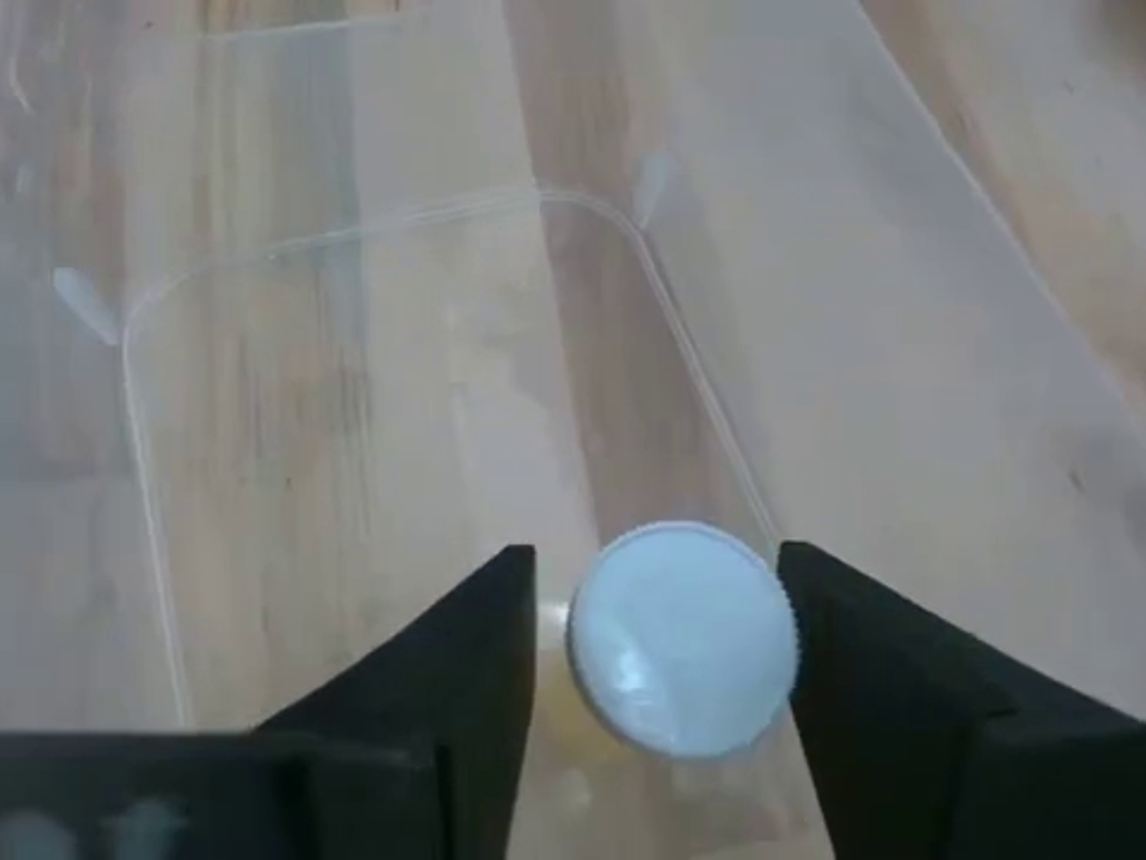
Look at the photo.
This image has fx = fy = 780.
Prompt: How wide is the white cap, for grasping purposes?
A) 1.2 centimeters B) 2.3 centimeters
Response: B

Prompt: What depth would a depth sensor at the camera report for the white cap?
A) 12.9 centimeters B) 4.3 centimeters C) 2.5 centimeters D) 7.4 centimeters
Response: D

